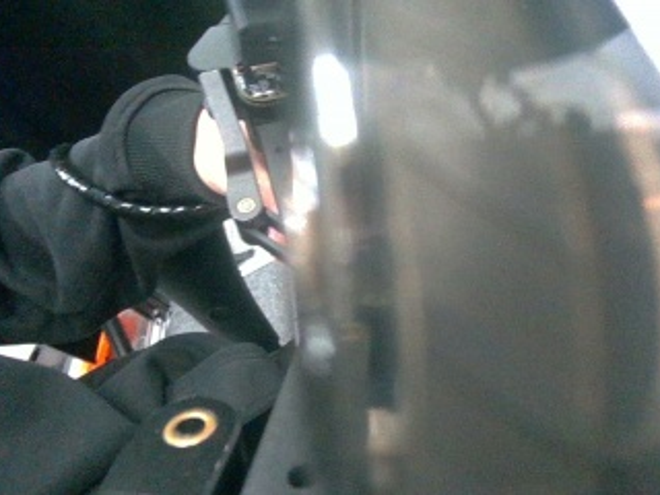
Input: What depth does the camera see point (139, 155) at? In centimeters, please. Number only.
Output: 22.8
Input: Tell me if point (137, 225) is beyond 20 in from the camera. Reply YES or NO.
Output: NO.
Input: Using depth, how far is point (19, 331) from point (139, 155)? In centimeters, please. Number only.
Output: 17.9
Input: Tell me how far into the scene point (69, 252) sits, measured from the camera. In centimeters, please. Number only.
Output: 26.6
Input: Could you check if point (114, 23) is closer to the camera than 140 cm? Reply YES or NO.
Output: YES.
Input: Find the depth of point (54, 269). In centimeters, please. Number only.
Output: 27.8
